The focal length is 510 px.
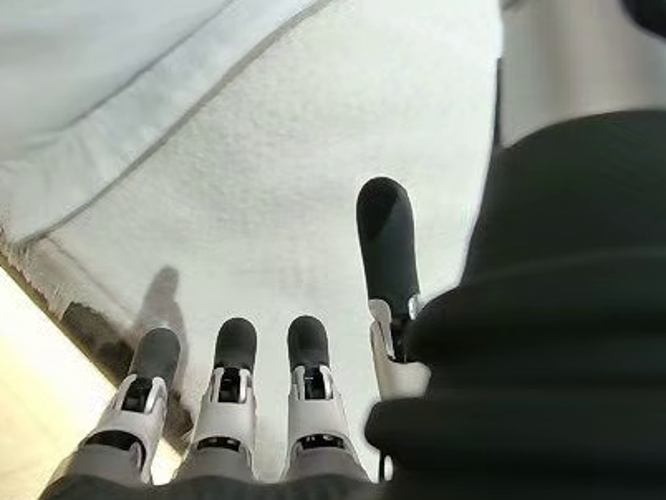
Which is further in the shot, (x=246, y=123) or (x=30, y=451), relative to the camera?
(x=30, y=451)

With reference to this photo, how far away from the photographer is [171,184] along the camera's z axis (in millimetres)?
339

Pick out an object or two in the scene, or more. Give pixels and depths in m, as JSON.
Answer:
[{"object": "hem", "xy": [158, 121], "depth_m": 0.324}]

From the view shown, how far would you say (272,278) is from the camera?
1.121 feet

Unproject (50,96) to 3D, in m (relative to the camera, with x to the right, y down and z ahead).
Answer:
(-0.187, -0.102, 0.315)

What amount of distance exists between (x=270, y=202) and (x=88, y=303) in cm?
16.4

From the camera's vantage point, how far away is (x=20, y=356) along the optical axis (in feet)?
1.708

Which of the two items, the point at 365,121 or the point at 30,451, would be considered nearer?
the point at 365,121

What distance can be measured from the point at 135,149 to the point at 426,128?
191 mm

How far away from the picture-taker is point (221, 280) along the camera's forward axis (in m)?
0.343

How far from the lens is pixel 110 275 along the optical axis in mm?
349

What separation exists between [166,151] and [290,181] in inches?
3.50

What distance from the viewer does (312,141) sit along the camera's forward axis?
32.4 cm

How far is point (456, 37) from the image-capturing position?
1.080ft

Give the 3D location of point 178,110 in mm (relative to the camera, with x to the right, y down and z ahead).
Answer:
(-101, -92, 320)

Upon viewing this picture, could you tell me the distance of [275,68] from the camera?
31.2 cm

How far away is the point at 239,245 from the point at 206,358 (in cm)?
8.1
